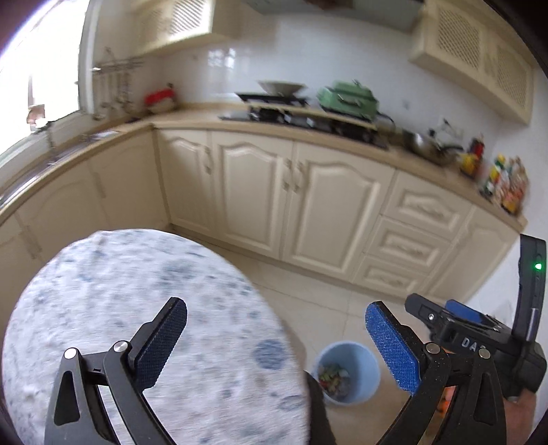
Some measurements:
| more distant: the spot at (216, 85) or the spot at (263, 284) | the spot at (216, 85) |
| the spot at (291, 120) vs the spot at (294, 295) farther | the spot at (294, 295) |
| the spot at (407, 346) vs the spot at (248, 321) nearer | the spot at (407, 346) |
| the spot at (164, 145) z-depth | 41 inches |
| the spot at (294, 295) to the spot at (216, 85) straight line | 58 inches |
